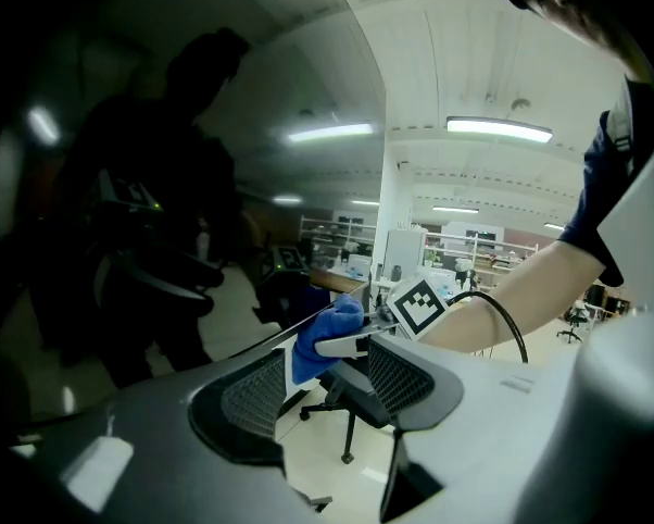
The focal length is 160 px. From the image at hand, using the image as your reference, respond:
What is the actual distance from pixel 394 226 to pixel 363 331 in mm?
2816

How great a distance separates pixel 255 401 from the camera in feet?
0.211

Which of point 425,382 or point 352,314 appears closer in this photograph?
point 425,382

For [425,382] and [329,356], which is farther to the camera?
[329,356]

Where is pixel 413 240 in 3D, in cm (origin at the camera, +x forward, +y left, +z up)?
(220.5, -125.3, 30.7)

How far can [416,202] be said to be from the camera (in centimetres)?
448.6

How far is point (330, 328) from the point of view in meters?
0.230

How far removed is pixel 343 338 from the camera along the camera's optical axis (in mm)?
213

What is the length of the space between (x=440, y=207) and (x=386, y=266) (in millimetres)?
2859

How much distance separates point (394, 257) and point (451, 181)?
7.544ft

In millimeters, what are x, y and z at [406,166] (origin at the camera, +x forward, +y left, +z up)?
(2731, -1551, 1849)

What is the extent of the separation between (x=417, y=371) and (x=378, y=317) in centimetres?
20.3

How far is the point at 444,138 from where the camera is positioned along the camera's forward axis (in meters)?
1.531

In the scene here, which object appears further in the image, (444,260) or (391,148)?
(444,260)

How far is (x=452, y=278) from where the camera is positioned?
1.554 metres

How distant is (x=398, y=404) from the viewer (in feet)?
0.192

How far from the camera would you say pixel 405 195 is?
109.98 inches

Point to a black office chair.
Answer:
(357,385)
